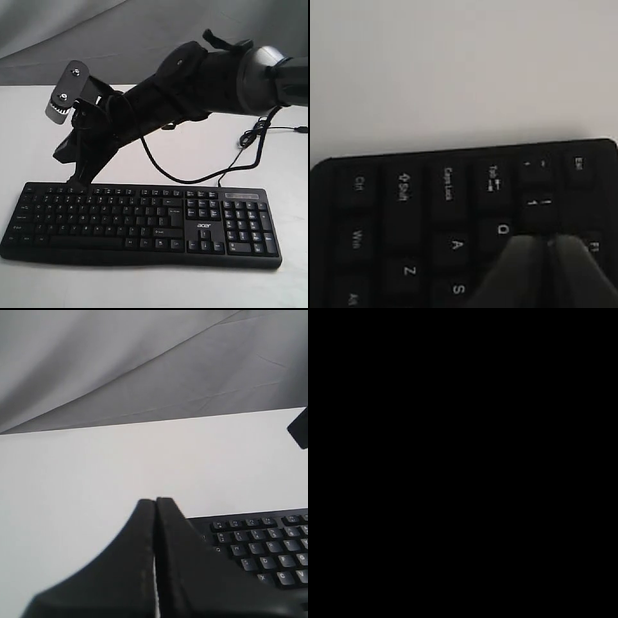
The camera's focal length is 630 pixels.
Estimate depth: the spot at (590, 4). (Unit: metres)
0.34 meters
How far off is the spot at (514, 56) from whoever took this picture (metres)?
0.33 meters
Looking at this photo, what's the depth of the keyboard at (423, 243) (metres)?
0.26 meters
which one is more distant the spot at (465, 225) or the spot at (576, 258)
the spot at (465, 225)
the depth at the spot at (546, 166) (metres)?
0.27 meters
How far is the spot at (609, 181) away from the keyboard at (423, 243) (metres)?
0.08 meters
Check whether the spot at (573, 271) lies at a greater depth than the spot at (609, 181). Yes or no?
no
